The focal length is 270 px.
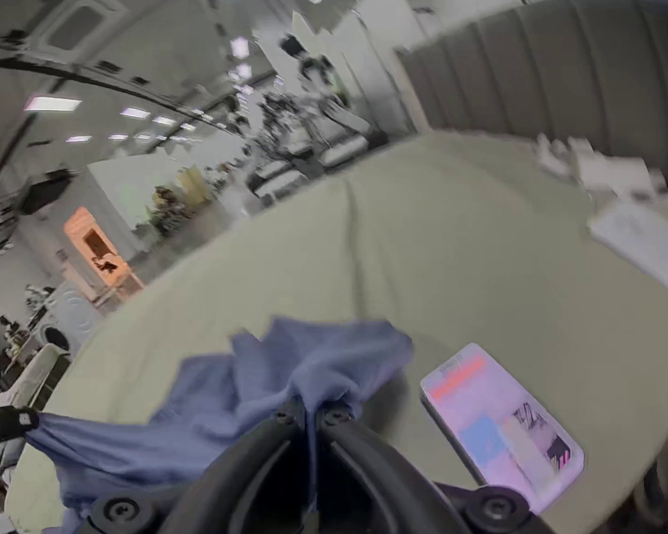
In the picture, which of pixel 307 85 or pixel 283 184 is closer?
pixel 283 184

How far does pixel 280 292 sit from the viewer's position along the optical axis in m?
0.453

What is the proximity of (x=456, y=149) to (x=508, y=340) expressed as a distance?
642 mm

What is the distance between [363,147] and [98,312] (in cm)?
338.0

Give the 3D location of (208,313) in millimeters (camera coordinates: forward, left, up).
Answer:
(506, 262, -95)

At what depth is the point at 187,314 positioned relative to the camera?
554 millimetres

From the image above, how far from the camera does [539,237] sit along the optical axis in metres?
0.290

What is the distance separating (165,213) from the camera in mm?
6358

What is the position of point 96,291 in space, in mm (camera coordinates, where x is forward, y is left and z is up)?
(5742, 7012, -576)

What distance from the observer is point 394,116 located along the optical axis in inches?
130.72

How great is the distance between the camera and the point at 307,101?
2.092m

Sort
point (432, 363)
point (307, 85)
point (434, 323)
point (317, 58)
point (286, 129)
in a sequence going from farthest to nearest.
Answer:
point (286, 129) → point (307, 85) → point (317, 58) → point (434, 323) → point (432, 363)

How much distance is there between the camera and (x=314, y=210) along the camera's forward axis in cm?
74.3

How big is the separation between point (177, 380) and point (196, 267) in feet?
1.893

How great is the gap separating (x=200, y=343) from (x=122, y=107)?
30.869 ft

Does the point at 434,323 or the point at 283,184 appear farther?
the point at 283,184

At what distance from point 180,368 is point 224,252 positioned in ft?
1.672

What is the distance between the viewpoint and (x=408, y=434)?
185 mm

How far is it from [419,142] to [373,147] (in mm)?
1603

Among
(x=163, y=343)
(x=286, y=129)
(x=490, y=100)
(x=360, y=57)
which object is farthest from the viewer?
(x=286, y=129)

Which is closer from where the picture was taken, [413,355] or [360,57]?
[413,355]

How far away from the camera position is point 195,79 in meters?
6.239

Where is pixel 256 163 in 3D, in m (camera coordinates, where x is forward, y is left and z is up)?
(3.690, 1.128, 1.567)
